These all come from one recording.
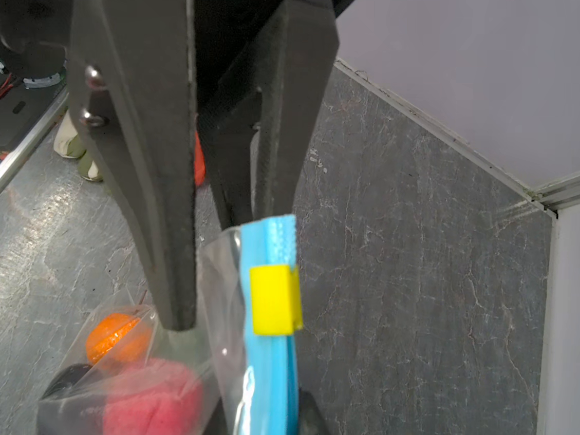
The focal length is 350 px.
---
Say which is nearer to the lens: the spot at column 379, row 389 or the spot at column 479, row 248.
The spot at column 379, row 389.
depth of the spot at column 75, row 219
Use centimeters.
34.2 cm.
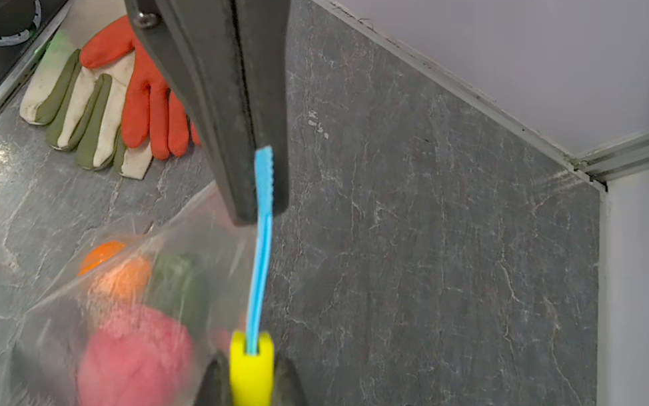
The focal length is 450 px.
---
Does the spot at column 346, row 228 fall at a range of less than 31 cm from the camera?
No.
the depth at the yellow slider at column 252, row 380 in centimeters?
8.9 cm.
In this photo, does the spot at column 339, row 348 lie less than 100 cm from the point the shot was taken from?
Yes.
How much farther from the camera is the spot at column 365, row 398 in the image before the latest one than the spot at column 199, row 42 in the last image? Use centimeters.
32.5 cm.
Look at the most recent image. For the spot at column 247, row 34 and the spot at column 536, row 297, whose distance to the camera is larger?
The spot at column 536, row 297.
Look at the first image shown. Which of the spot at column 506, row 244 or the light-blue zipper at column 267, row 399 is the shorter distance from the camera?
The light-blue zipper at column 267, row 399.
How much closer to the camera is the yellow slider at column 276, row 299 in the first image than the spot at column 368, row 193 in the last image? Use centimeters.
45.7 cm.
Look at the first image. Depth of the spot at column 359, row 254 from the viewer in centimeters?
46.2 cm.
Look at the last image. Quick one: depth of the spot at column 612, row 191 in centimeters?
75.0 cm.
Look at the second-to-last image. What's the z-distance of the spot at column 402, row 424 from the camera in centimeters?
42.2 cm.
